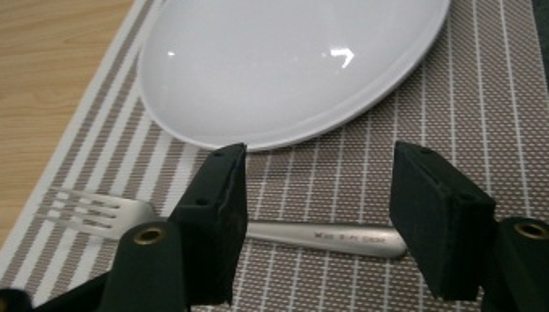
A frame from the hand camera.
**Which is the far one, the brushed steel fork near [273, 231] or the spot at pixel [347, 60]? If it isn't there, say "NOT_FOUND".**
The spot at pixel [347, 60]

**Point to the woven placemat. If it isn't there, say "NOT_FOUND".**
[507, 113]

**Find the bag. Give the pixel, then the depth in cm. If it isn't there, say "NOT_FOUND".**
NOT_FOUND

